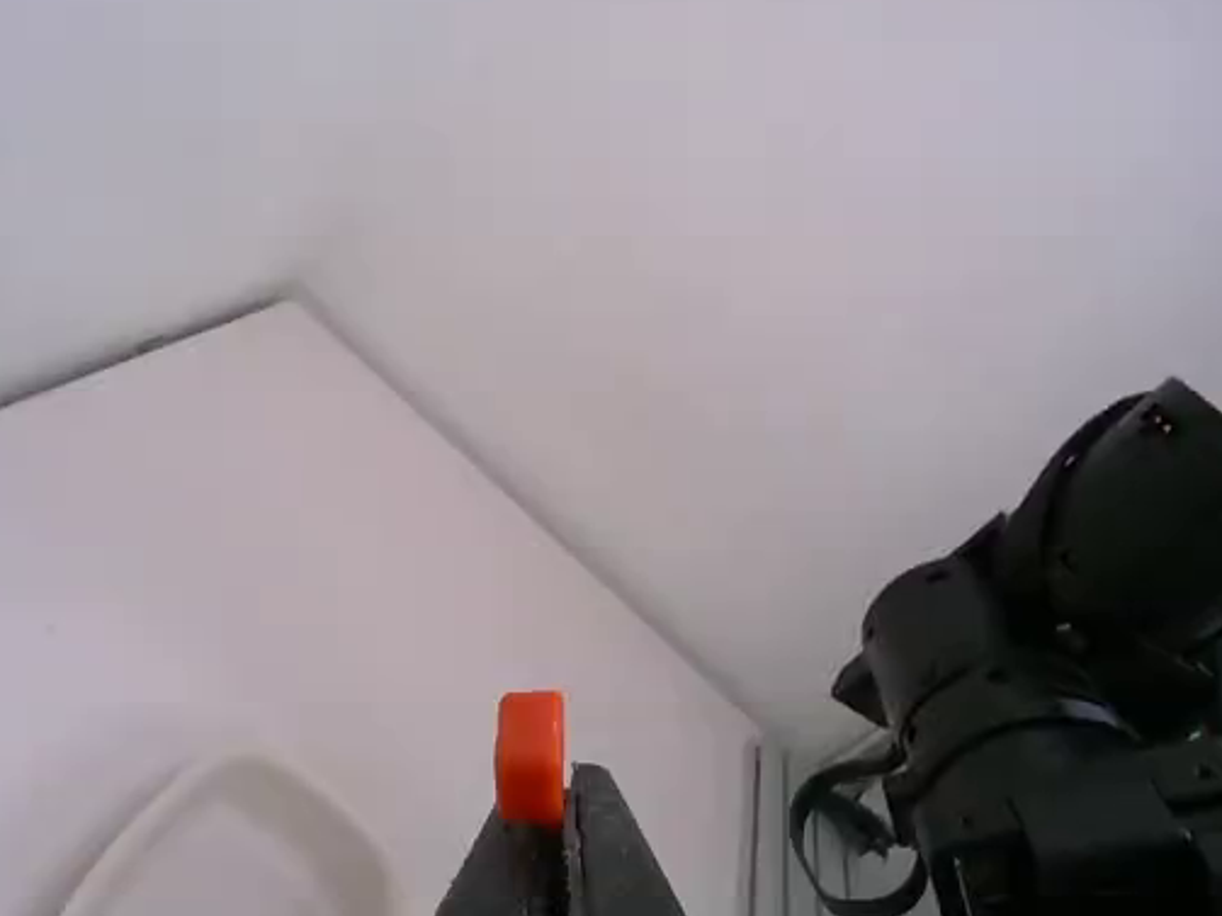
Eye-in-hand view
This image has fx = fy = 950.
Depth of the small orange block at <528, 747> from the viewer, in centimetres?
Estimated at 8.2cm.
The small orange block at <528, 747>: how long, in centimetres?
It comes to about 1.2cm.
